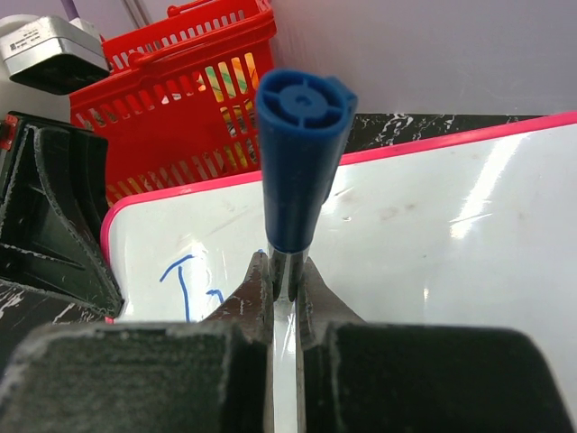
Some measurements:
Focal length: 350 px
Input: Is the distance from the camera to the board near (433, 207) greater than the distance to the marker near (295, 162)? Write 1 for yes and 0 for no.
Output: 1
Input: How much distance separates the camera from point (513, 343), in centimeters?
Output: 3.3cm
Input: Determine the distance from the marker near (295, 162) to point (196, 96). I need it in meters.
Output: 0.395m
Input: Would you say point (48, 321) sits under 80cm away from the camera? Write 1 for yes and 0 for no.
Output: 1
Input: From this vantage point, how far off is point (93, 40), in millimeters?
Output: 218mm
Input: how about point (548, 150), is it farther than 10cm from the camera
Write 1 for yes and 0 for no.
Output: 1
